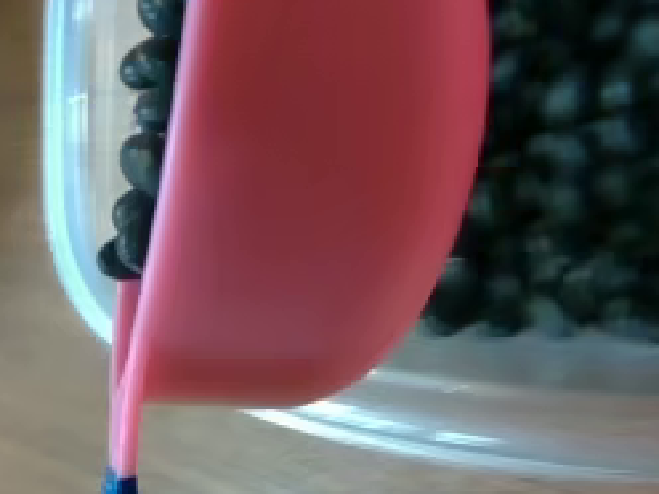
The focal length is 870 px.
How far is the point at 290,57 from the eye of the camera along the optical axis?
0.079 m

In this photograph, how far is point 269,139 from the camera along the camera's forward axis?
0.079 m

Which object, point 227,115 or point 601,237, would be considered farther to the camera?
point 601,237

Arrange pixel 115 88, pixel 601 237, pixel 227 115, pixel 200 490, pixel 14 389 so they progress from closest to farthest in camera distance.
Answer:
pixel 227 115 < pixel 601 237 < pixel 115 88 < pixel 200 490 < pixel 14 389

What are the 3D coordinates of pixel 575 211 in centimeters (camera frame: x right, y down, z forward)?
(4.2, -0.6, 16.6)

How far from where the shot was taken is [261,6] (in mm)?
78

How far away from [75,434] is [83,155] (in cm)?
14.8

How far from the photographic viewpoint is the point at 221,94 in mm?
77

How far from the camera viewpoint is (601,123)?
0.162 metres

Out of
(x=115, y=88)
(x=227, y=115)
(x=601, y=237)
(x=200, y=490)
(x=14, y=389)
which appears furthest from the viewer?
(x=14, y=389)

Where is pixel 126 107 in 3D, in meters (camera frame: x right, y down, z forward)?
(-0.046, -0.032, 0.193)

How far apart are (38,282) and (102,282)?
14.4 centimetres

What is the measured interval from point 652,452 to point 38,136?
22.6cm

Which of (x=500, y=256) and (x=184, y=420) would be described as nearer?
(x=500, y=256)

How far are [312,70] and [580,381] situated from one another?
137 mm

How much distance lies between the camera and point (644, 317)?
165 millimetres

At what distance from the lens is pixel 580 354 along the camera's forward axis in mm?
196

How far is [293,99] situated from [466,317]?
0.111 m

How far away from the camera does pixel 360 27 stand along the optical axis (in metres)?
0.082

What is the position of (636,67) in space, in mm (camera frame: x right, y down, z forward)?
(49, -29, 159)

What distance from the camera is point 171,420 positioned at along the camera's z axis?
27.3 cm
